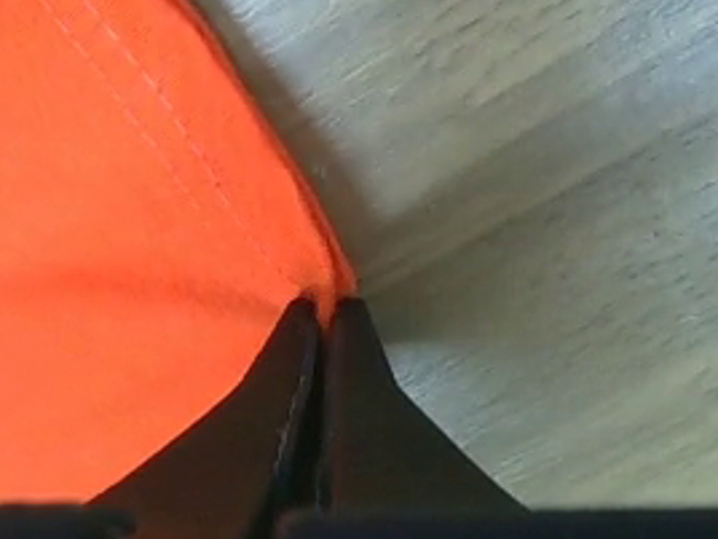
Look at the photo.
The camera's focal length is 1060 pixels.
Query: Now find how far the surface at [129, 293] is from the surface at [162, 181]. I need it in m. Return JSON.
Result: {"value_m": 0.018}
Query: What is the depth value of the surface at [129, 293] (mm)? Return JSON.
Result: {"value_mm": 155}
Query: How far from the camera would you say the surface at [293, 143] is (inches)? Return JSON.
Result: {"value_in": 5.7}
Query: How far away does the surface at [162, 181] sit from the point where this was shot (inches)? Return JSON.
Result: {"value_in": 5.8}
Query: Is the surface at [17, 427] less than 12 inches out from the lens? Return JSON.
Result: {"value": true}
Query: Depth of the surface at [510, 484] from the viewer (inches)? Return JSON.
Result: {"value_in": 6.4}
